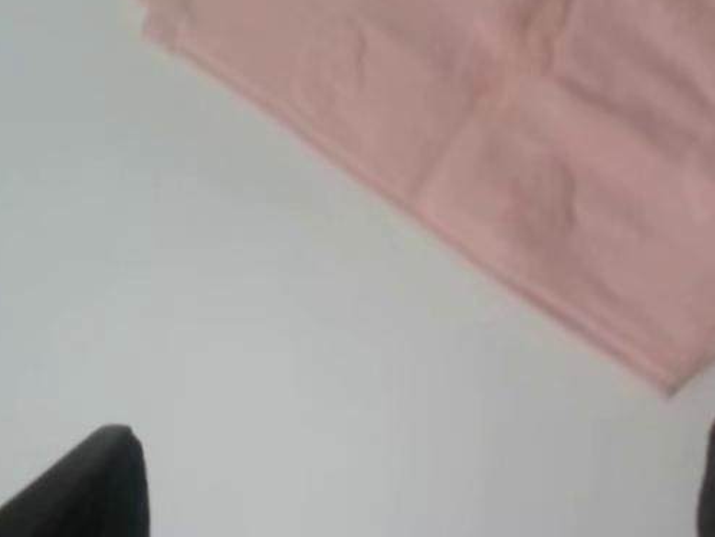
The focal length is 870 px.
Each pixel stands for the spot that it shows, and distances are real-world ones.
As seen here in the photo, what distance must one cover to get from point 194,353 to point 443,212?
0.116 m

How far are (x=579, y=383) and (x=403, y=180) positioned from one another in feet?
0.315

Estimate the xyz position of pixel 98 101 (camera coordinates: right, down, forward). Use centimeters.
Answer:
(-10.1, -6.5, 34.5)

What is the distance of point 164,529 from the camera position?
369mm

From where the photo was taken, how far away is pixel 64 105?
34.9 cm

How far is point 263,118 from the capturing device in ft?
1.079

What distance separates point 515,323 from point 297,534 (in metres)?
0.124

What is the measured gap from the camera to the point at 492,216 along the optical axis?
307 mm

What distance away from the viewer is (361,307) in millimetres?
331

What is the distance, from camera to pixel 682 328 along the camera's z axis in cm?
29.5

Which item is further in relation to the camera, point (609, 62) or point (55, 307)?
point (55, 307)

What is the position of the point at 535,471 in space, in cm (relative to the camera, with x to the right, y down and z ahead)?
(6.5, 7.4, 32.4)

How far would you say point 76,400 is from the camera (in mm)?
369

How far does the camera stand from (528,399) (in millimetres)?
320

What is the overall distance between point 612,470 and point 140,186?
0.680ft

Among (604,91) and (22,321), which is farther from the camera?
(22,321)

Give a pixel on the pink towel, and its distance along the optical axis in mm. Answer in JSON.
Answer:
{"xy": [525, 110], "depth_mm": 296}
